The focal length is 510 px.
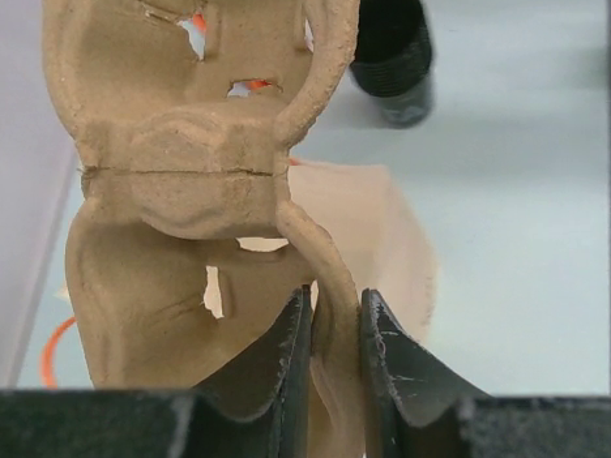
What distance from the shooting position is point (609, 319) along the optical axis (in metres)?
0.455

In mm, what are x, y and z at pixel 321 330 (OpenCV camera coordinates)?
(5, 28, 140)

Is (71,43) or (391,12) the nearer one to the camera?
(71,43)

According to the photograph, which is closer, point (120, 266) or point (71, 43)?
point (71, 43)

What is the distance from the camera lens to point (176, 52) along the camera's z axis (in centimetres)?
18.5

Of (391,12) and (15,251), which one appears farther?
(15,251)

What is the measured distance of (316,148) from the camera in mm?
631

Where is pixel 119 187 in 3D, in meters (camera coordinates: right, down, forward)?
(-0.056, -0.012, 0.158)

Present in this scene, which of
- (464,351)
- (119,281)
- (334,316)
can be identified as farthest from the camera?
(464,351)

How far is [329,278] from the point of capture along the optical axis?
135 mm

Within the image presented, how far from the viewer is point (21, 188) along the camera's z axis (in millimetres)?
733

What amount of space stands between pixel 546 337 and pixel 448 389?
453 millimetres

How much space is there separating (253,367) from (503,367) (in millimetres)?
449

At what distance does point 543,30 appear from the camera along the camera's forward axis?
0.569 meters

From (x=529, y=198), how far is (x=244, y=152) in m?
0.449

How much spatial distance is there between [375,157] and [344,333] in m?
0.479

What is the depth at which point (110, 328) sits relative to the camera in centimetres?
17.5

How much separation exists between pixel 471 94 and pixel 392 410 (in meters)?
0.569

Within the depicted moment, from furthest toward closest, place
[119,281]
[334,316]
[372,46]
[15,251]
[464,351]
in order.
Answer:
[15,251]
[372,46]
[464,351]
[119,281]
[334,316]

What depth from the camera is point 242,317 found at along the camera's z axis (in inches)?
8.03

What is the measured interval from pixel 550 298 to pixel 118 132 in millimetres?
450

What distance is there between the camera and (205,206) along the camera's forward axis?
14.9 centimetres

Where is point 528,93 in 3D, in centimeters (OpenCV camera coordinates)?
(24.8, -15.1, 55.3)
